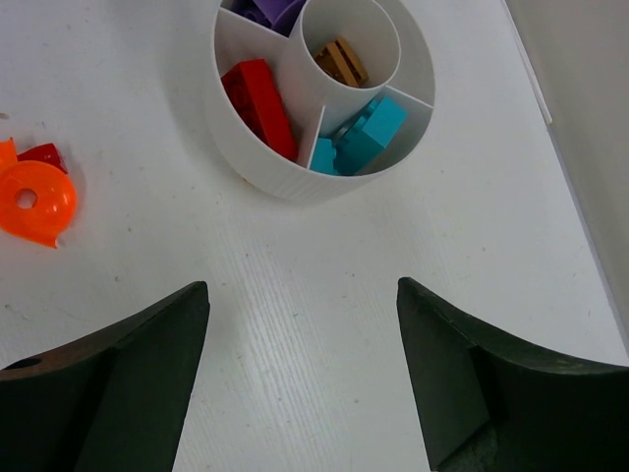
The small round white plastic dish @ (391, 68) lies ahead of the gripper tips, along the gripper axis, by 14.2 cm.
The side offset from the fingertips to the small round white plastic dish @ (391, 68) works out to 5.0 cm to the right.
